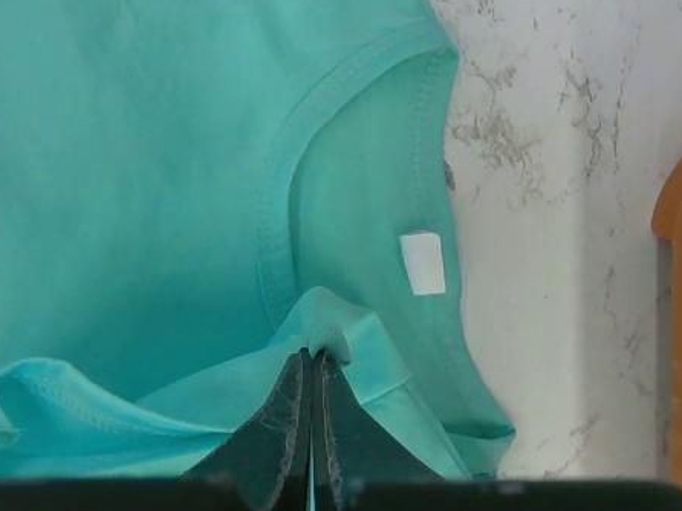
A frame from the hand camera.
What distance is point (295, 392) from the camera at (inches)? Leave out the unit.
4.6
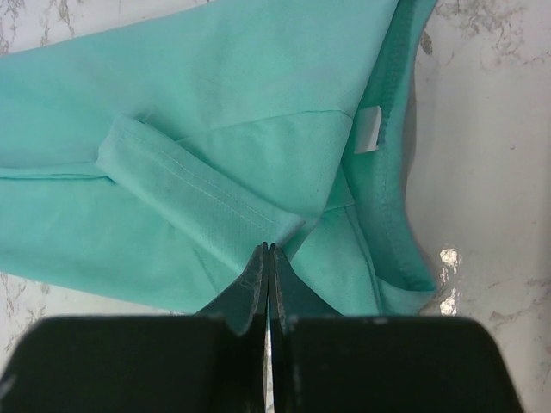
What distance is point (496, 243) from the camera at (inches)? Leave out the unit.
6.8
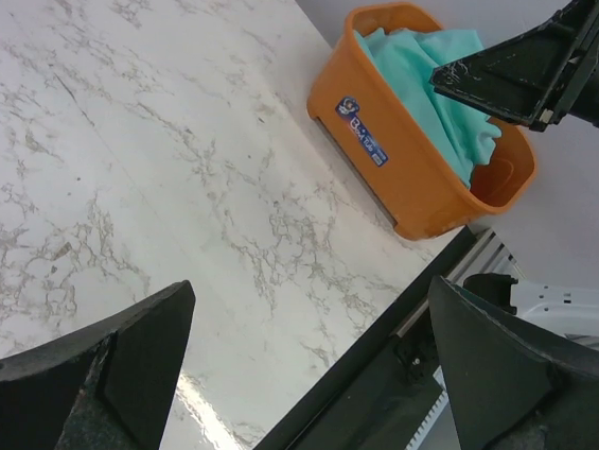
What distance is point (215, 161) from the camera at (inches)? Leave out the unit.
23.5
